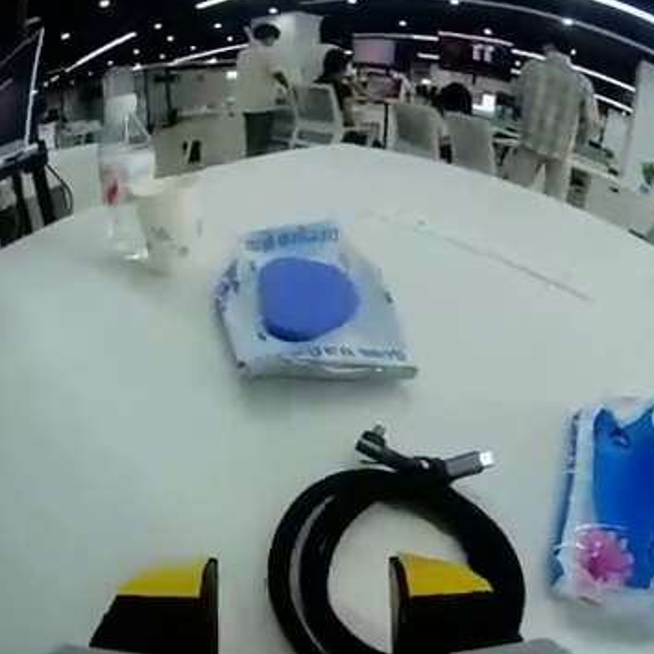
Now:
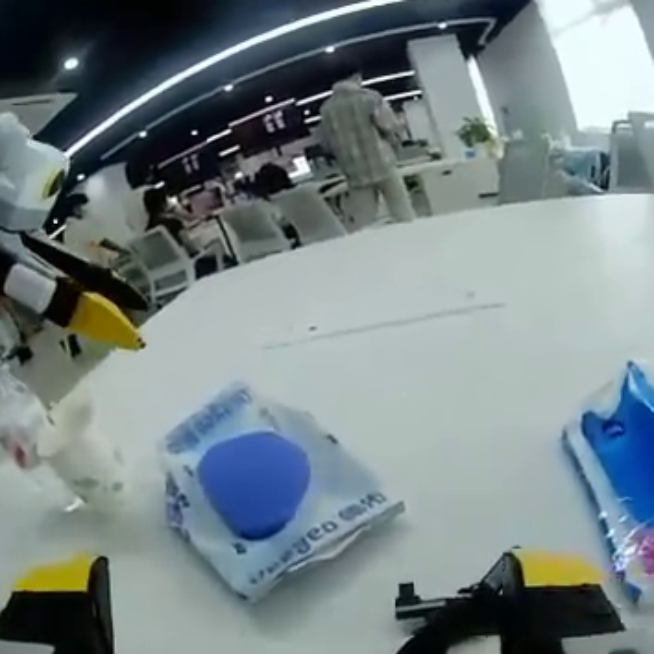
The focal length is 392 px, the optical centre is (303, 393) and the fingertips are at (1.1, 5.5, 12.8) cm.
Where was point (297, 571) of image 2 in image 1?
[299, 367]
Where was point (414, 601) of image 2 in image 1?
[379, 442]
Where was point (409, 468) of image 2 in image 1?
[437, 355]
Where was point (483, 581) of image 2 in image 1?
[443, 460]
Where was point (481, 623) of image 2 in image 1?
[419, 500]
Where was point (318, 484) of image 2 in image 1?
[355, 325]
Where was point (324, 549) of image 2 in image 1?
[331, 364]
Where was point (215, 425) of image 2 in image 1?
[296, 244]
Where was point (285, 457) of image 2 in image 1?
[340, 292]
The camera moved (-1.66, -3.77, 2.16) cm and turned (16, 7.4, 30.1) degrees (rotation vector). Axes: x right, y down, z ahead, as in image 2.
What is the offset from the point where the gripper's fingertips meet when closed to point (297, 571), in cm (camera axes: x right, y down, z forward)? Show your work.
In image 1: (299, 367)
Lens distortion: too large to triangulate
Depth: about 20.4 cm
Right of the camera: about -0.4 cm
Down from the camera: about 10.0 cm
From the fingertips = (right, down, depth) - fingertips = (-0.4, 10.0, 20.4) - (1.1, 5.5, 12.8) = (-1.5, 4.5, 7.6) cm
Would closing now pinch that exact spot? no
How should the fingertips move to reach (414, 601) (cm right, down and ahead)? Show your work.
In image 1: (379, 442)
Lens distortion: too large to triangulate
Depth: about 15.1 cm
Right of the camera: about 4.9 cm
Down from the camera: about 9.2 cm
From the fingertips = (right, down, depth) - fingertips = (4.9, 9.2, 15.1) - (1.1, 5.5, 12.8) = (3.8, 3.7, 2.3) cm
Would closing now pinch that exact spot? no
